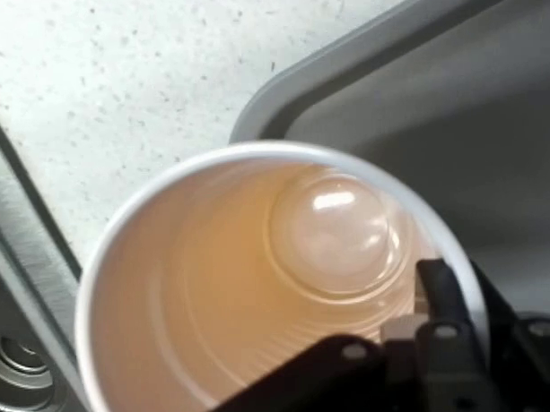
front-most of the point at (x=135, y=158), the point at (x=331, y=64): point at (x=331, y=64)
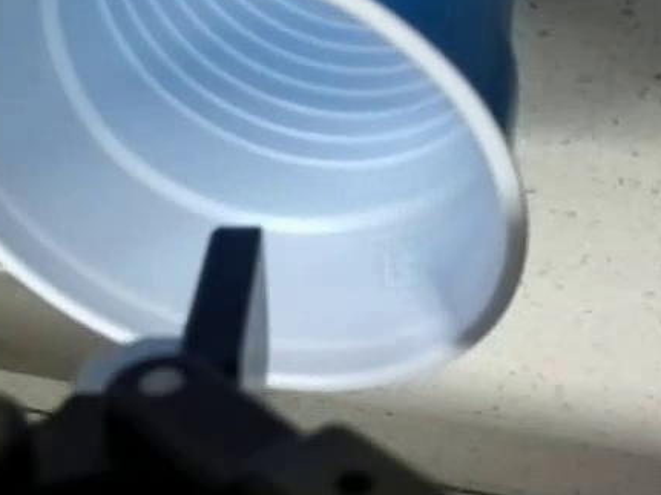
front-most of the point at (x=539, y=68), the point at (x=121, y=157): point at (x=121, y=157)
